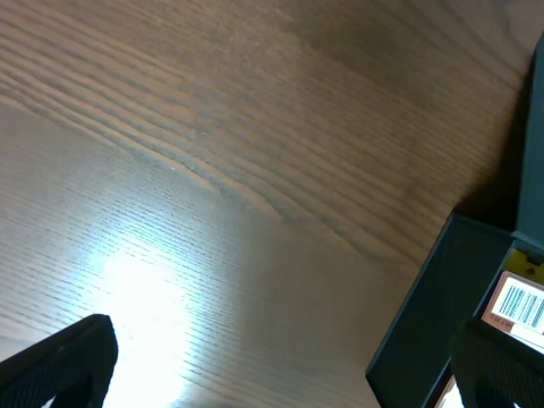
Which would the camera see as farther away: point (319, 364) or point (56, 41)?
point (319, 364)
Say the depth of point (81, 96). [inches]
11.6 inches
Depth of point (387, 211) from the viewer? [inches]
13.1 inches
